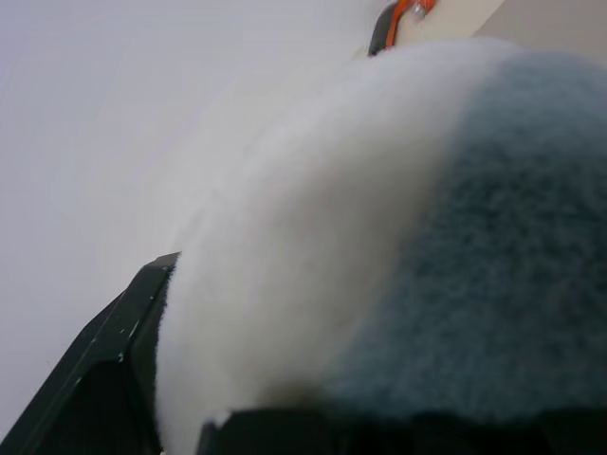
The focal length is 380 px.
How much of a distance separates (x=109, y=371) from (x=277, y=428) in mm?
30

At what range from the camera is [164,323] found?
0.064m

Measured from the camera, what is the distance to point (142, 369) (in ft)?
0.206

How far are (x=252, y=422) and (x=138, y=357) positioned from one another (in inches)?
0.96

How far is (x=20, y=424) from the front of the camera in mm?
55

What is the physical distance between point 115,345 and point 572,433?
67mm

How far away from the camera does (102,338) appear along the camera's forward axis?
0.062 m

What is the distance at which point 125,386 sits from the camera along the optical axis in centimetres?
6.1

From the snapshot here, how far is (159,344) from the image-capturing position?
0.064 meters

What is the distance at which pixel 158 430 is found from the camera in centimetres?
6.5

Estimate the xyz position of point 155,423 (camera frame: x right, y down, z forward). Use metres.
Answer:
(-0.026, 0.034, 0.065)

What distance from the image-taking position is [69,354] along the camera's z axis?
6.2 cm

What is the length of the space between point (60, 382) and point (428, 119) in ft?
0.232

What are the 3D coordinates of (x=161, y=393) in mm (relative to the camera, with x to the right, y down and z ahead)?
(-24, 28, 62)

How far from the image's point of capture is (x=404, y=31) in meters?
0.437

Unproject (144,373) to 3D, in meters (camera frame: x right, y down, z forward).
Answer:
(-0.027, 0.025, 0.063)
